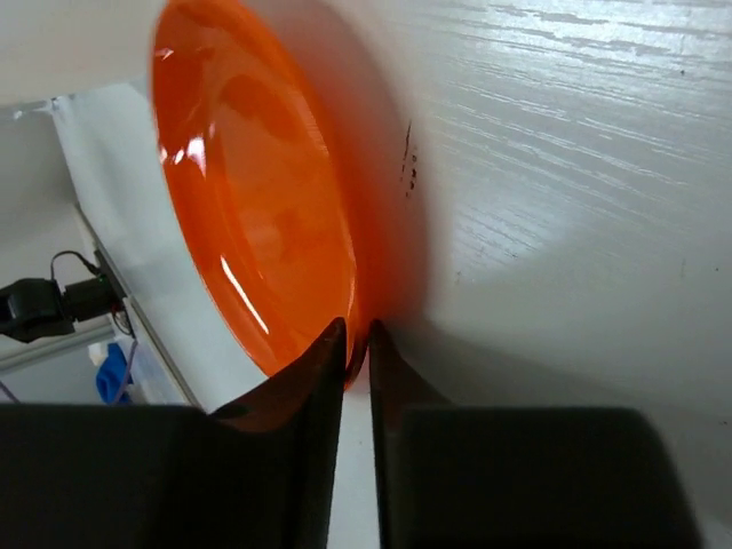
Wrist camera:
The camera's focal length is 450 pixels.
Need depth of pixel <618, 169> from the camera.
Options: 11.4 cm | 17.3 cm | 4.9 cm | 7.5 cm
7.5 cm
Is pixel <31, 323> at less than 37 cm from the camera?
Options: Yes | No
No
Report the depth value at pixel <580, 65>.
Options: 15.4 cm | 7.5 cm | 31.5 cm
7.5 cm
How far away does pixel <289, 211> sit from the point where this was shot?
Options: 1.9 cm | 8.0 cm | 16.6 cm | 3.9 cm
16.6 cm
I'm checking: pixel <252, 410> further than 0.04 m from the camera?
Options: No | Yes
Yes
